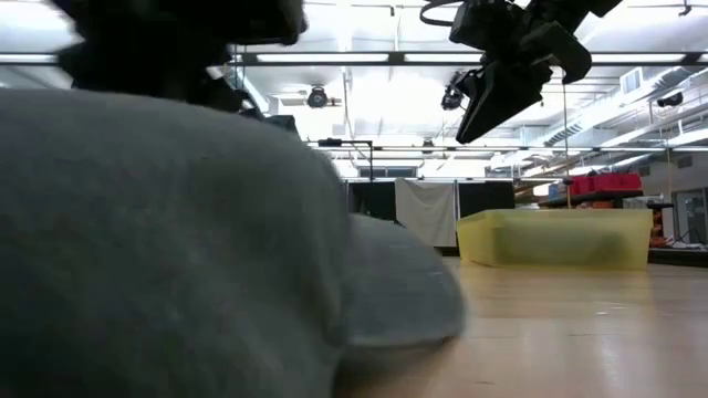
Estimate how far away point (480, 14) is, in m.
0.345
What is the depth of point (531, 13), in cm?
35.7
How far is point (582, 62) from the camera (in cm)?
29.4
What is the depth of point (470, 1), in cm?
35.4
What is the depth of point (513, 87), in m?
0.358
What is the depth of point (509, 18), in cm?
34.6
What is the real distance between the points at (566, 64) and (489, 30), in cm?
9.3
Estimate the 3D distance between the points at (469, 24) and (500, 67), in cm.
5.4
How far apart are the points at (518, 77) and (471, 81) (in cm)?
6.6
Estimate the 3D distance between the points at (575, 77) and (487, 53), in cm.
12.2
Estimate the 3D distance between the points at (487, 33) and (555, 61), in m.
0.090
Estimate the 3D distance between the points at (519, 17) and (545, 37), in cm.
8.6
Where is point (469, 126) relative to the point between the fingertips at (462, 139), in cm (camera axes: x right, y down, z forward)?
0.2, -1.1, -1.5
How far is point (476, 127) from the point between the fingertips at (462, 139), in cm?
2.0
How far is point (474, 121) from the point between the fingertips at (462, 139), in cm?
2.4
